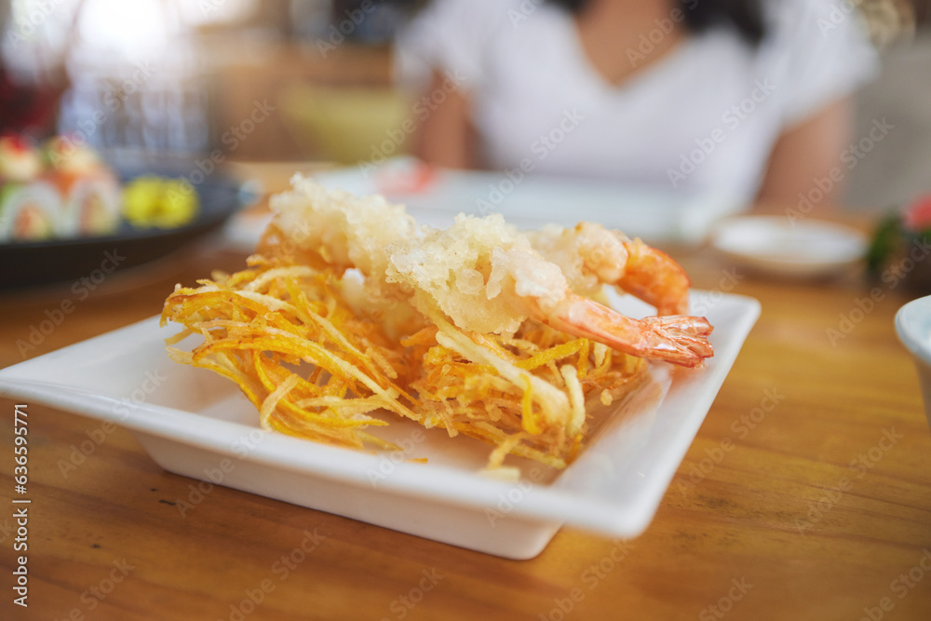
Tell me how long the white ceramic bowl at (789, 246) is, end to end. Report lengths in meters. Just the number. 0.089
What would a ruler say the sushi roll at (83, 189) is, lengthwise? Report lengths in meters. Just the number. 0.058
